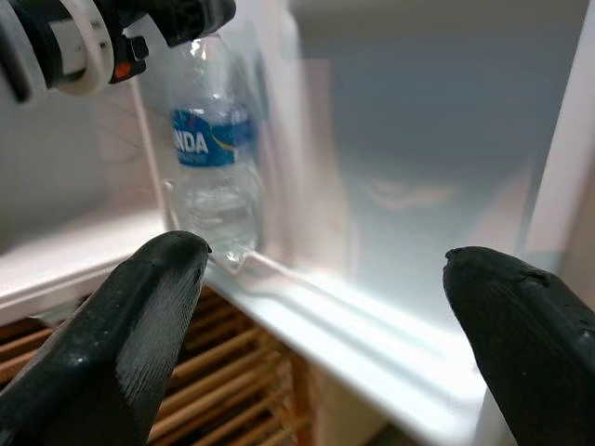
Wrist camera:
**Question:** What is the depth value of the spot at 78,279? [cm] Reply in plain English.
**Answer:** The camera depth at the spot at 78,279 is 43.9 cm.

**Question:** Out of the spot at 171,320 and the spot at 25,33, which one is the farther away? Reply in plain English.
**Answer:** Of the spot at 171,320 and the spot at 25,33, the more remote from the camera is the spot at 25,33.

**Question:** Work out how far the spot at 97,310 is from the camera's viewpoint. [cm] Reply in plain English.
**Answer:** The camera sees the spot at 97,310 at a depth of 6.2 cm.

